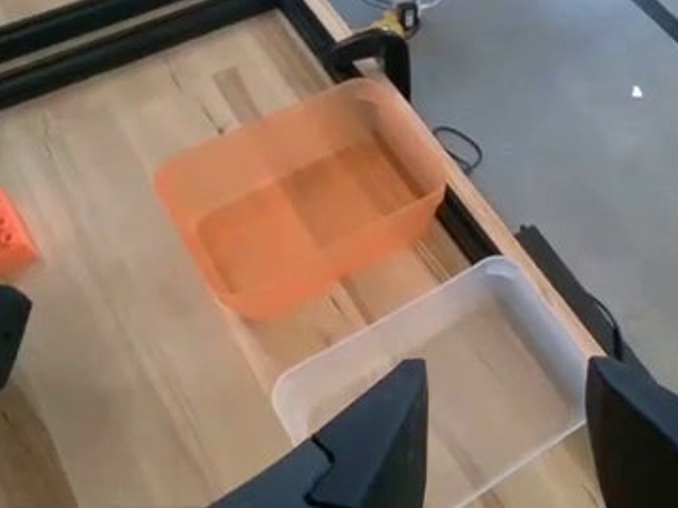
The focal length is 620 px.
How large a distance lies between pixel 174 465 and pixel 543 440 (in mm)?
253

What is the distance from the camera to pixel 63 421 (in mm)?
457

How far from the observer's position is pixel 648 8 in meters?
1.814

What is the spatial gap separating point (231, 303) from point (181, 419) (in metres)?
0.087

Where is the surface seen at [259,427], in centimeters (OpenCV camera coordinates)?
(-5.3, 12.1, 44.2)

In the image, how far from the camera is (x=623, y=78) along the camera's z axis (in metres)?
1.682

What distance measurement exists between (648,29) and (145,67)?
5.551ft

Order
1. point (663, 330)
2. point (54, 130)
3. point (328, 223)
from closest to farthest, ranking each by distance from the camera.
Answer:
1. point (328, 223)
2. point (54, 130)
3. point (663, 330)

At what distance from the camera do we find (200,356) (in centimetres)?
47.1

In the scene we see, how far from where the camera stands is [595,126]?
1609 millimetres

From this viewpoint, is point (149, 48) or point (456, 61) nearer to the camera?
point (149, 48)

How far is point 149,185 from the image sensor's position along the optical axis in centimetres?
54.7

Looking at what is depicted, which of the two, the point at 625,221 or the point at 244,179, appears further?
the point at 625,221

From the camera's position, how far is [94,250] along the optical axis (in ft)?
1.711

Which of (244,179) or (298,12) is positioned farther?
(298,12)

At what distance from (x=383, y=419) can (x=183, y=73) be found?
0.576m

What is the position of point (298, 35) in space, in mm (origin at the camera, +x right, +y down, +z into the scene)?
(-36, -211, 620)

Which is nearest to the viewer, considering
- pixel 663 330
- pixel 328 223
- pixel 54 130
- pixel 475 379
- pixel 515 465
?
pixel 515 465

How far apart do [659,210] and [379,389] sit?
1.603 metres

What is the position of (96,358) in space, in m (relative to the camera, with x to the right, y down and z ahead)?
(-0.170, 0.076, 0.477)

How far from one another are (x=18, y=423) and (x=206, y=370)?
0.125m

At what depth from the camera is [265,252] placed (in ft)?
1.664

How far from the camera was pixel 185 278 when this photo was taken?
0.502m
